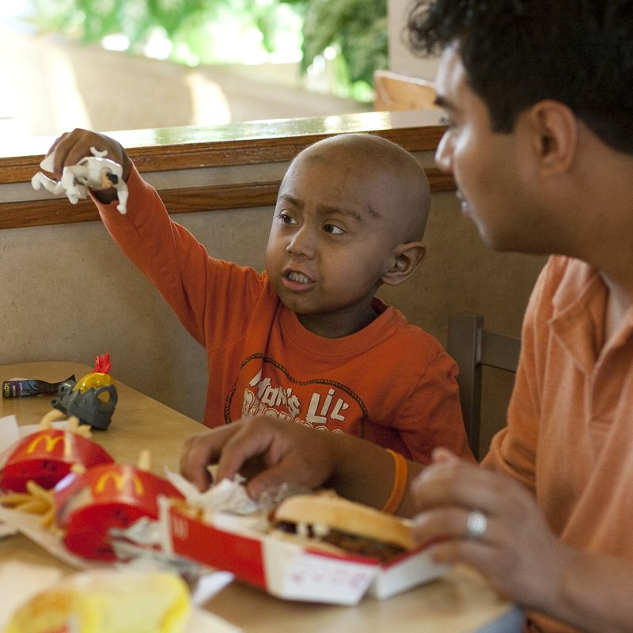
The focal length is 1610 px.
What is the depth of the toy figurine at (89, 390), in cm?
150.1
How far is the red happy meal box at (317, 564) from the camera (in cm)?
110.2
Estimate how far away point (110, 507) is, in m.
1.134
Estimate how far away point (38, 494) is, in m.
1.226
